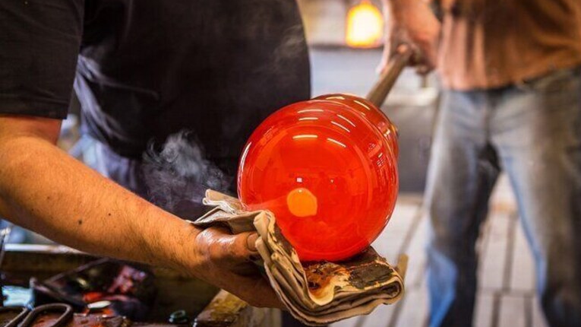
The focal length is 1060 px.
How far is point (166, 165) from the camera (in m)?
1.738
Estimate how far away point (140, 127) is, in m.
1.726
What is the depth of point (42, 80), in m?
1.414
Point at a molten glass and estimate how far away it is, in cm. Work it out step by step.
Pixel: (323, 175)
Edges: (306, 102), (344, 258)
Size in pixels = sqrt((344 - 306)^2 + (258 - 102)^2) = 161 px
Actual size: about 20.0 cm
Distance = focal length * actual size / size in pixels = 1060 * 20.0 / 161 = 131.7 cm
